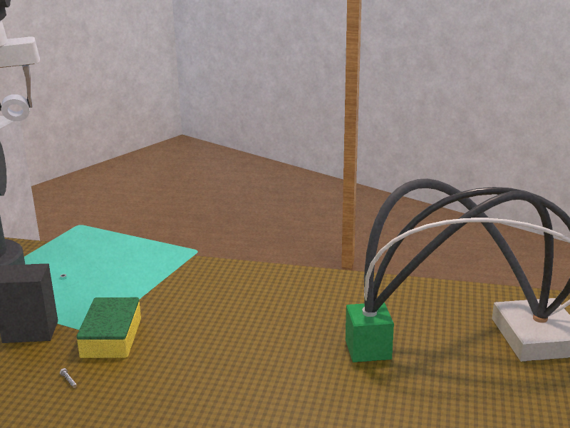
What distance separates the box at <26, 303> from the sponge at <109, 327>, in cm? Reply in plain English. They're about 12.3 centimeters apart.
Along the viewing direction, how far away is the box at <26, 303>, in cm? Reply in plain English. It's 104.9 centimeters away.
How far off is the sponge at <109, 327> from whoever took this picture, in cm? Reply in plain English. 103.9 centimeters, roughly.
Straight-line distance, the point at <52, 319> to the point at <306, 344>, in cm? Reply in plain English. Straight line: 37.2 centimeters.
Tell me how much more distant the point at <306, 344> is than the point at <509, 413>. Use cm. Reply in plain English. by 14.1 centimeters
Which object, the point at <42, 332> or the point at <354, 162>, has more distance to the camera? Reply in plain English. The point at <354, 162>, by depth.
